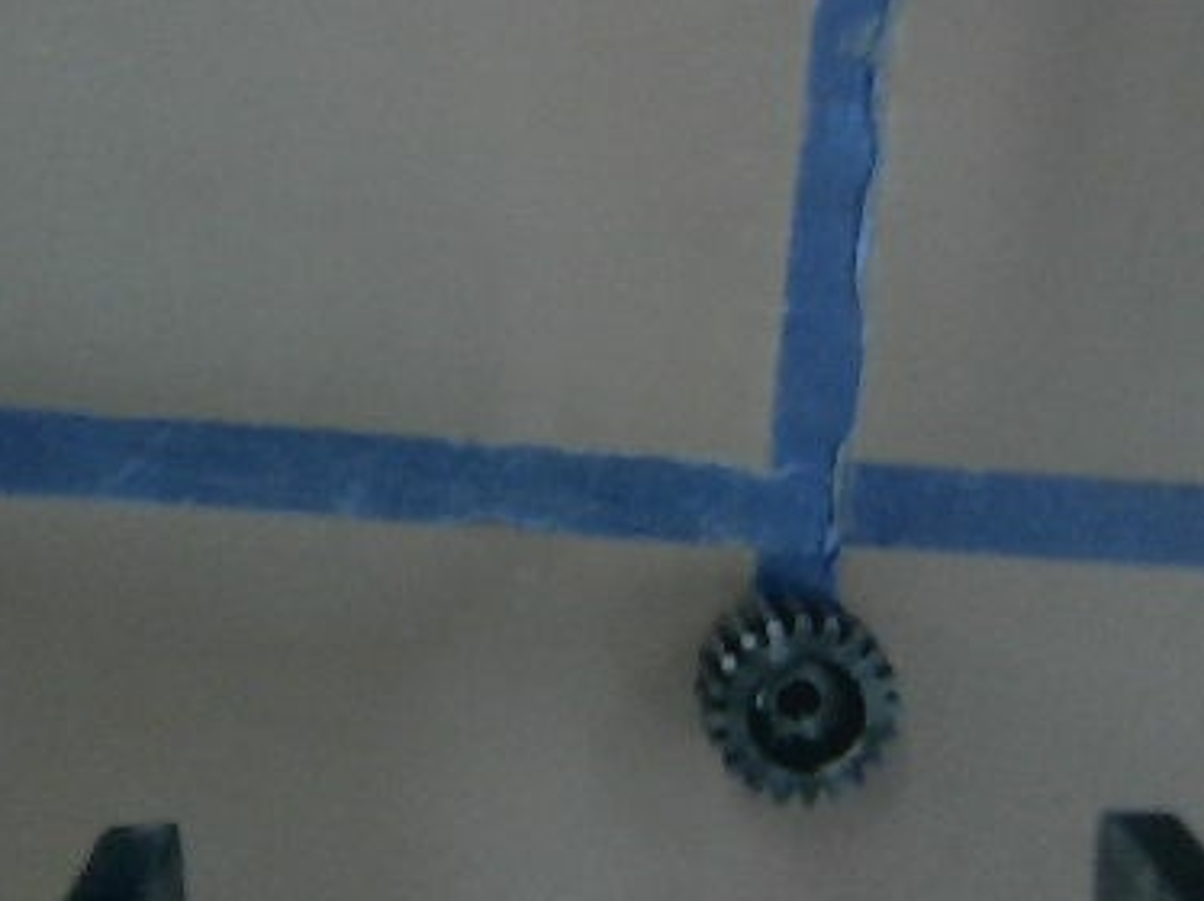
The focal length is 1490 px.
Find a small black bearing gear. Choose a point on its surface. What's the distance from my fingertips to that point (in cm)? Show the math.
Where the fingertips would meet: at (629, 849), depth ≈ 16.0 cm
Small black bearing gear: at (796, 680), depth ≈ 17.3 cm
Ahead = object depth − fingertip depth = 17.3 − 16.0 = 1.3 cm
Right of the fingertips ≈ 2.0 cm
Down from the fingertips ≈ -1.5 cm
Total distance = √(ahead² + right² + down²) = √(1.3² + 2.0² + (-1.5)²) = 2.8 cm
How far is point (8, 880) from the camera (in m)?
0.177
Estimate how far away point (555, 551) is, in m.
0.174
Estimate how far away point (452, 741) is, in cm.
17.7
